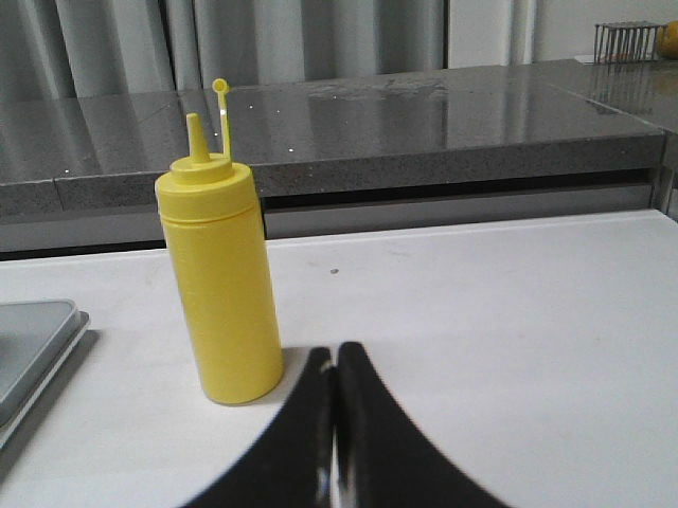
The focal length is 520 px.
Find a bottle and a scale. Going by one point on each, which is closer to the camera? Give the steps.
Bottle: pixel (220, 285), depth: about 33.8 cm
Scale: pixel (33, 339), depth: about 40.8 cm
Compare the depths: 33.8 < 40.8
Closer to the camera: bottle
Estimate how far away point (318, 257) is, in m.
0.573
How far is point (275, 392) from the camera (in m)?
0.382
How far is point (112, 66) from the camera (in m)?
1.144
